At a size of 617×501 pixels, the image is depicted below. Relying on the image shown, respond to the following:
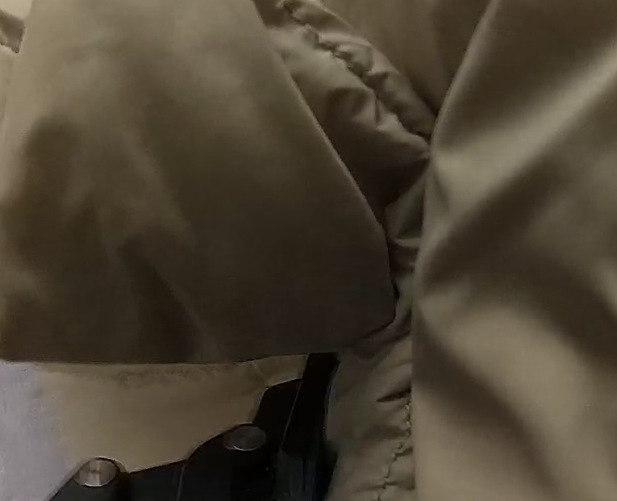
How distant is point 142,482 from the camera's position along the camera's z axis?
0.082 meters

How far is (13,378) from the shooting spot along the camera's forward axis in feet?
0.659

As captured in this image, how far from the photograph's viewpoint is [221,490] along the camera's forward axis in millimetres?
77

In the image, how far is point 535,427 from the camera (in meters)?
0.054

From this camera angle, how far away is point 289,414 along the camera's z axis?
9.7 cm

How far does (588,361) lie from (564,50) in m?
0.040

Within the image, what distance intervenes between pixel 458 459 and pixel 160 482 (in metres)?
0.054

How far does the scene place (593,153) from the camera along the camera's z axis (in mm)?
52

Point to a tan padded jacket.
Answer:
[510, 69]

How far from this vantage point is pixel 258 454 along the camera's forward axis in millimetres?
88

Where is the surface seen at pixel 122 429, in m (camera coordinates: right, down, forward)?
(-0.088, 0.083, 0.212)

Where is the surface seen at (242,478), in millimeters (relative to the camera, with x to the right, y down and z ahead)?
(-13, 40, 82)

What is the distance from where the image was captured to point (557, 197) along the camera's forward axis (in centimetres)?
5.4

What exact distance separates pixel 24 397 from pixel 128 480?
0.518 ft
